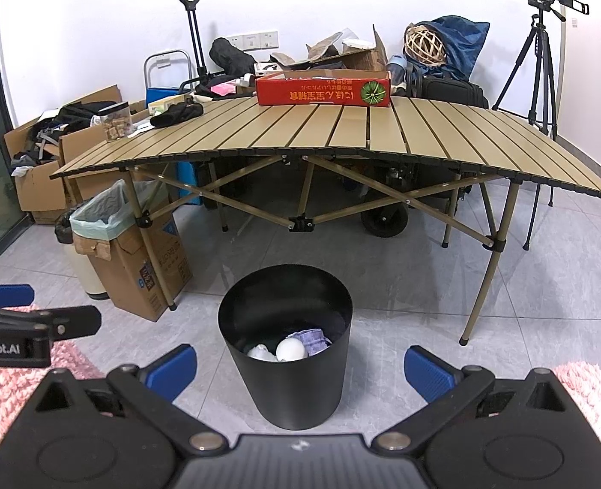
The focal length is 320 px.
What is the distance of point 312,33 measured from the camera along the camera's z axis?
124.7cm

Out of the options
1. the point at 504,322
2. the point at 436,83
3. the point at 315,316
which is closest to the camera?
the point at 315,316

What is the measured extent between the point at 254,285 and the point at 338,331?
18.5cm

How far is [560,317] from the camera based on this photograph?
72.3 centimetres

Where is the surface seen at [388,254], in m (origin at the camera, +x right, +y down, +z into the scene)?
(0.291, 0.031, 1.030)

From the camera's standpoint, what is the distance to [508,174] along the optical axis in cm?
38.7

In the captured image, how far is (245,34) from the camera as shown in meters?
1.291

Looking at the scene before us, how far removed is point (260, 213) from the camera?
2.048ft

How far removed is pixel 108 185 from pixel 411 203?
118.3 cm

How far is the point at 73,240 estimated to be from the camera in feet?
2.384

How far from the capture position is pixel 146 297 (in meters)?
0.801

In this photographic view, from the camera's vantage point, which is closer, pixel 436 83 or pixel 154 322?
pixel 154 322

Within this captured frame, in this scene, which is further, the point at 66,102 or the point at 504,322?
the point at 66,102

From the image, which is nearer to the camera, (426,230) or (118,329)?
(118,329)

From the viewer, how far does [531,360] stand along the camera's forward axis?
63.1 centimetres

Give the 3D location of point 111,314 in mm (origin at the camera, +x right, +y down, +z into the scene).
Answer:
(-613, 212, 881)

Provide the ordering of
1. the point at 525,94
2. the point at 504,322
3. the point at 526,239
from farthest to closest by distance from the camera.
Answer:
the point at 525,94, the point at 526,239, the point at 504,322

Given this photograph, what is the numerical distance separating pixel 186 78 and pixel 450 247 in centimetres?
148.4

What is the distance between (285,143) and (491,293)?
2.531 ft

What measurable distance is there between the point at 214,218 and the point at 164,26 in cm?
111.7

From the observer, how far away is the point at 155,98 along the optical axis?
141.1 cm

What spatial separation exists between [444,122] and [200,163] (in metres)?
0.986

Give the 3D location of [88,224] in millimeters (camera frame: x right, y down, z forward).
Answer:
(-529, -60, 671)
